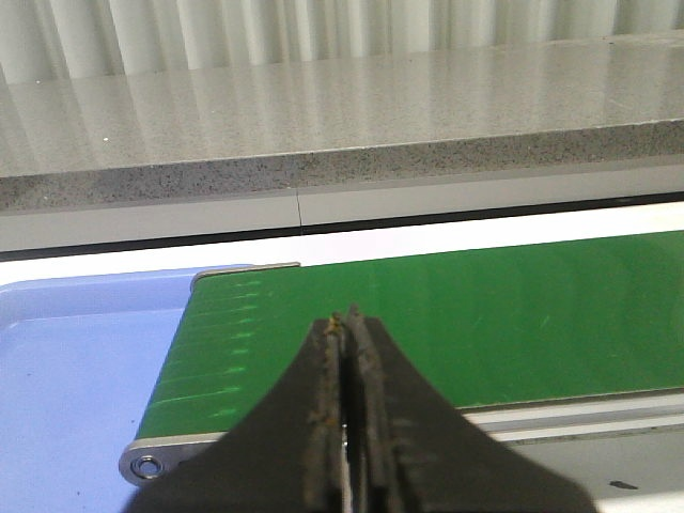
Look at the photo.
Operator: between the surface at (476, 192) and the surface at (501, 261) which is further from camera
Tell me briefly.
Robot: I think the surface at (476, 192).
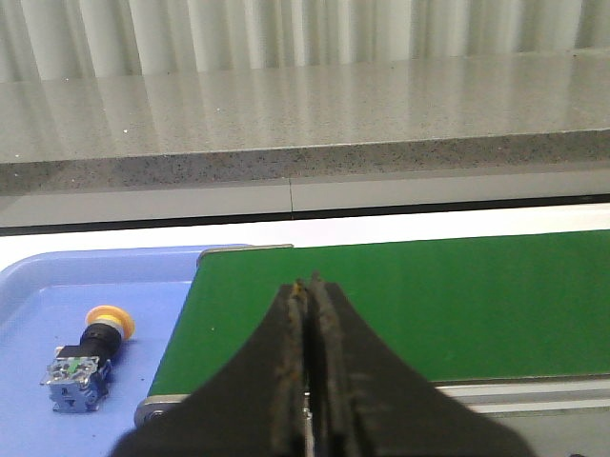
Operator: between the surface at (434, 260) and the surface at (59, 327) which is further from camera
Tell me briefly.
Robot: I think the surface at (59, 327).
